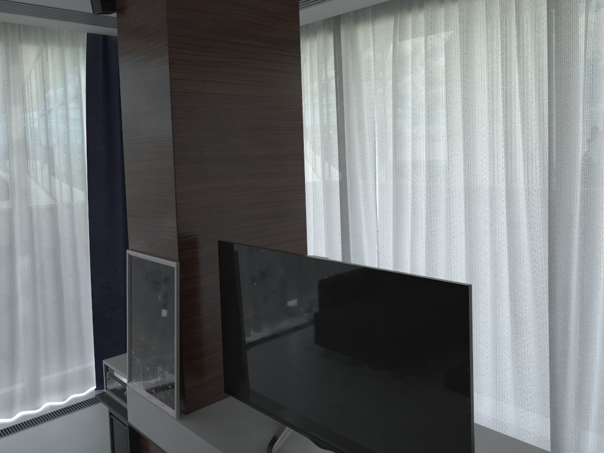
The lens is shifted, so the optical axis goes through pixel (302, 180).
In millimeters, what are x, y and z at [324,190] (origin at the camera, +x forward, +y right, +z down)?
(3678, 156, 76)

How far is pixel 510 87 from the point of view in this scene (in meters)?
2.69

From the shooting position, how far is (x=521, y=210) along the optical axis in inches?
107

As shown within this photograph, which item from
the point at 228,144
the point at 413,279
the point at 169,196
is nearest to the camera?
the point at 413,279

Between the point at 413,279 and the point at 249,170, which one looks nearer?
the point at 413,279

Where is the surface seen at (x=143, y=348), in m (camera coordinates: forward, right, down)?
(2.56, -0.78, 0.83)

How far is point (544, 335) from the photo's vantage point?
8.72 ft

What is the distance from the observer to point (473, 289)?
290cm

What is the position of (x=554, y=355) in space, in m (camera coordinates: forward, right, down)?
(2.61, 1.26, 0.88)

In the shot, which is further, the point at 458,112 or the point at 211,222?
the point at 458,112

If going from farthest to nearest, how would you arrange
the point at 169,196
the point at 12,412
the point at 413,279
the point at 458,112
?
1. the point at 12,412
2. the point at 458,112
3. the point at 169,196
4. the point at 413,279

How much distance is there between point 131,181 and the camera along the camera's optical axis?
2611 millimetres

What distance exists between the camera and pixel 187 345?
92.8 inches

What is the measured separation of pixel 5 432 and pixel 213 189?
2.23 metres

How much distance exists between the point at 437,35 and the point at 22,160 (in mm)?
2749

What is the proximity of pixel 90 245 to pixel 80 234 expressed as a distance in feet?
0.34

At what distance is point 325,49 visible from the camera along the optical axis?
3.63 meters

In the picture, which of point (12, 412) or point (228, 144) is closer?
point (228, 144)

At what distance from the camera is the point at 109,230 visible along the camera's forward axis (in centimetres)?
380

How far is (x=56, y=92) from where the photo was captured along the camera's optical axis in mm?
3582

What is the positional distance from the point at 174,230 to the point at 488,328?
182 centimetres

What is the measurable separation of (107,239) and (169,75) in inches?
76.8

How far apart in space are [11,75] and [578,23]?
3321 mm
